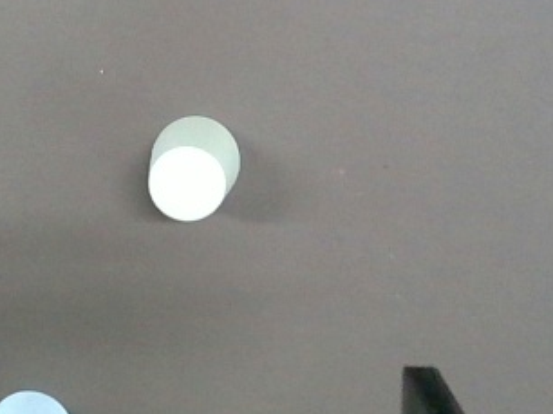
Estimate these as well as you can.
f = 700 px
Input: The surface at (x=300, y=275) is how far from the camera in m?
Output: 0.615
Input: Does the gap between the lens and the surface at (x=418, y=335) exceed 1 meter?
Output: no
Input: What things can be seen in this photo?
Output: A pale cylinder-like object with a white round face, part of a pale round object, and part of a dark object at the bottom edge.
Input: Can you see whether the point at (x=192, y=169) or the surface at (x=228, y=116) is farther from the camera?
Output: surface at (x=228, y=116)
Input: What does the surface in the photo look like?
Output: Plain, flat and grey-brown
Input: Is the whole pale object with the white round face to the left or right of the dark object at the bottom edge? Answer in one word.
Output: Left
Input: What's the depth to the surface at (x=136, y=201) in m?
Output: 0.592
